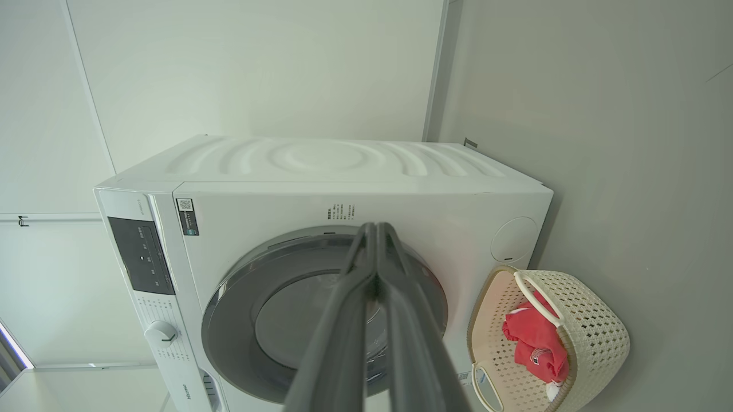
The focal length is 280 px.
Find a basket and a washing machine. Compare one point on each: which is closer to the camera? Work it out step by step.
Basket: at (591, 331), depth ≈ 35.8 cm
Washing machine: at (235, 213), depth ≈ 40.7 cm
Depths: 35.8 < 40.7
Answer: basket
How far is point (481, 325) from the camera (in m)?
0.598
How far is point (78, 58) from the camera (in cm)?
74.2
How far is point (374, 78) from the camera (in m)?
0.907
